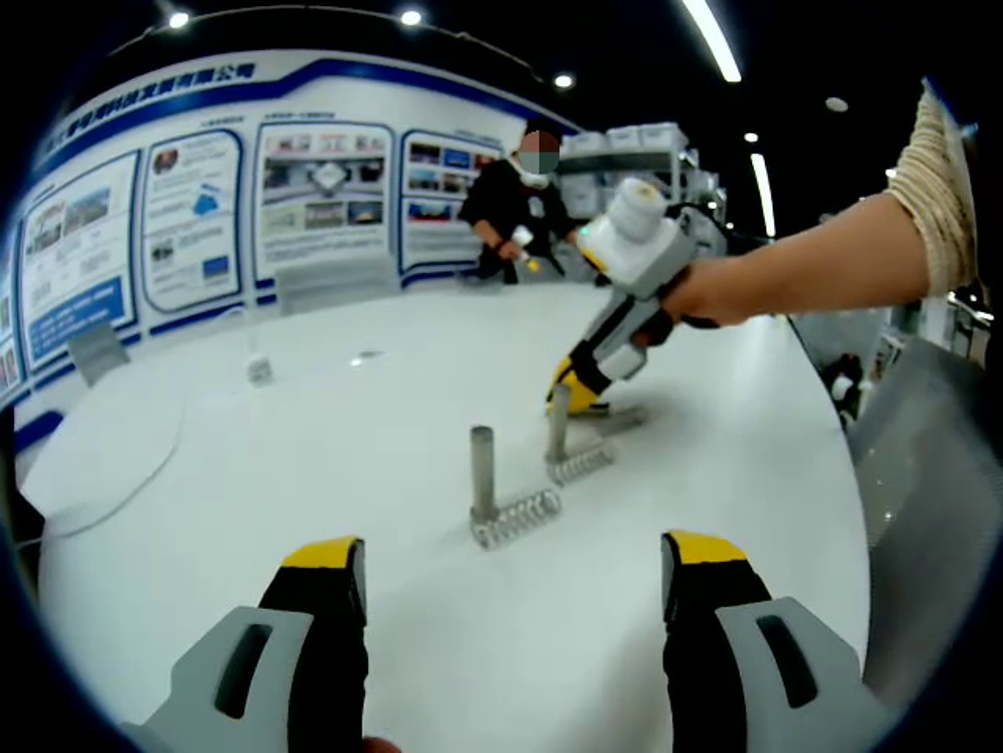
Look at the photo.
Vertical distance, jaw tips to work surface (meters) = 0.046
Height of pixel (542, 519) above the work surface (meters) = 0.000
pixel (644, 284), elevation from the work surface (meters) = 0.128
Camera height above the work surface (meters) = 0.145
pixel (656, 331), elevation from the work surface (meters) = 0.095
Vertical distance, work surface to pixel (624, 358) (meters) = 0.071
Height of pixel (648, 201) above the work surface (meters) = 0.188
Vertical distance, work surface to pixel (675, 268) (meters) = 0.143
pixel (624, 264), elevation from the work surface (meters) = 0.141
